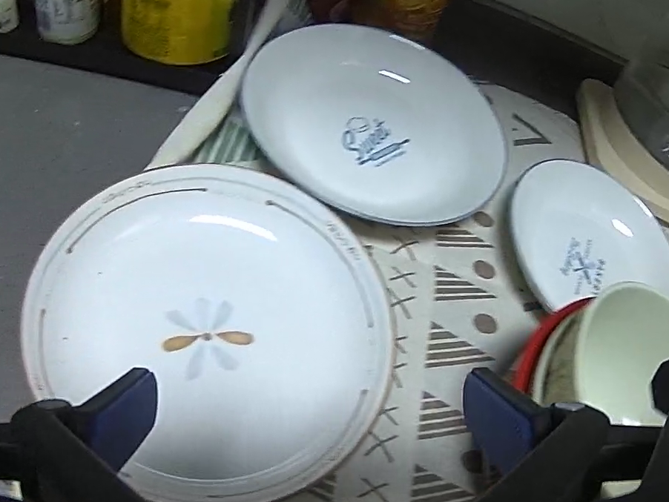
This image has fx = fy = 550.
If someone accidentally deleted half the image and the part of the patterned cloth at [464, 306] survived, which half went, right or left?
left
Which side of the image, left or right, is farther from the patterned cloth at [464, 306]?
left
